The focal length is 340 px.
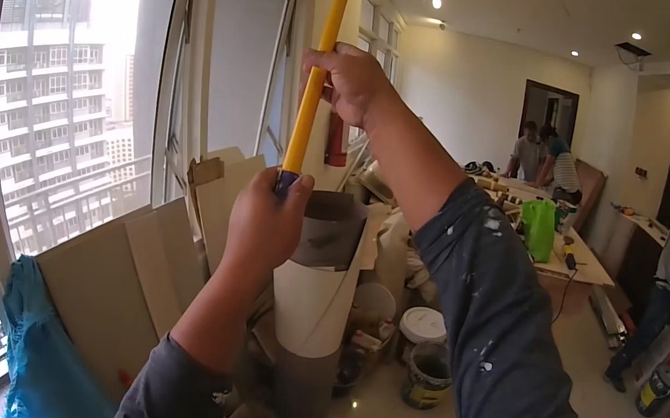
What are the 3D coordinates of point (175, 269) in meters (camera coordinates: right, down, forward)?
(-0.538, 0.208, 1.045)

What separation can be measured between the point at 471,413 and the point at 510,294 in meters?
0.105

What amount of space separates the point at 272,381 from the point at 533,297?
150.5cm

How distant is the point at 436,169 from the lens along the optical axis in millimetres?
316

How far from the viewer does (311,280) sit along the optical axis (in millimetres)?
1095

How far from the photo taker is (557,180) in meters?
3.050

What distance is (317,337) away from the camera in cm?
118.9

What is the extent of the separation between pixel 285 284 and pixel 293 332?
0.205m

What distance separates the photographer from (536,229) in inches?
62.82

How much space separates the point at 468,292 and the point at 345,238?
0.789m

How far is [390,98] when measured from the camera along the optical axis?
33.9cm

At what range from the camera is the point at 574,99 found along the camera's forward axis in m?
4.138

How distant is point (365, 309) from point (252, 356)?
0.779m

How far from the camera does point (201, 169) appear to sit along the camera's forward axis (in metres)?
1.170

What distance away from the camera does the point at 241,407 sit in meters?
1.290

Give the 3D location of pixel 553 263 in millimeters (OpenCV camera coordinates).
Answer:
(1230, 304, 1589)

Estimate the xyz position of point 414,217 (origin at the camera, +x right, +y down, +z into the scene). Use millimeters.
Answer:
(81, 9, 337)
